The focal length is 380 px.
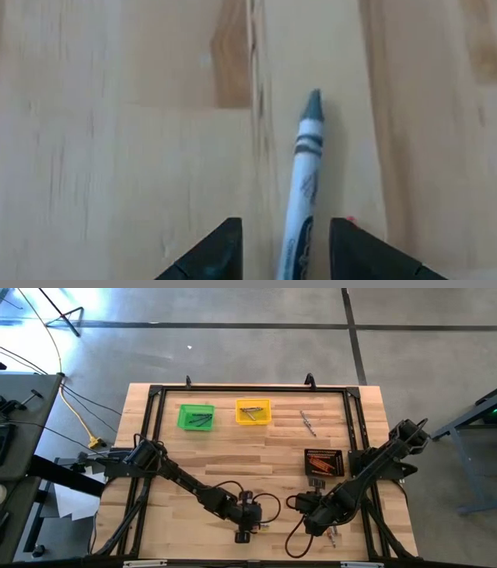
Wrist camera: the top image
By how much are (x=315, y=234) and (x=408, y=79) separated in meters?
0.070

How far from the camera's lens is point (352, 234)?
8.9 cm

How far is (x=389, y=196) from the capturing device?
0.128 metres

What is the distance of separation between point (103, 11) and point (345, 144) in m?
0.096

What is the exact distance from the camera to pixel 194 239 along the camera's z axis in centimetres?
11.5

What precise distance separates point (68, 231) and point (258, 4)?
10.2cm

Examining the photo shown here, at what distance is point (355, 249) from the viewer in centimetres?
8.1

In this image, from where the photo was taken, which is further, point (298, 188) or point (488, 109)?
point (488, 109)

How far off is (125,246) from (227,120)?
5.1 centimetres

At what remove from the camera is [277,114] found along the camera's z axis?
0.132m

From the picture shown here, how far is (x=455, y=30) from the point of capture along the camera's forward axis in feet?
0.507

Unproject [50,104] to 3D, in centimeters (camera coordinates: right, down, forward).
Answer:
(-6.3, -1.1, 12.3)

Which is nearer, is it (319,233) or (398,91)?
(319,233)

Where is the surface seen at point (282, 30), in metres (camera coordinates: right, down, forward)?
(0.013, -0.040, 0.143)

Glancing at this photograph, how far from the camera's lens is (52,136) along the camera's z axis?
11.9 centimetres

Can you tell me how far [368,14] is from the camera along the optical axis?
5.95 inches

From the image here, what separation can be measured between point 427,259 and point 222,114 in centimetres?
8.4

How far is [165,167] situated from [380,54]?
0.090 metres

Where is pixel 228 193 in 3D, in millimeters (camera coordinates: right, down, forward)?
(-6, 17, 121)

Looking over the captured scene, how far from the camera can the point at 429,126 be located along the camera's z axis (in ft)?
0.456

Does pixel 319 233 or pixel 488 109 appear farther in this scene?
pixel 488 109
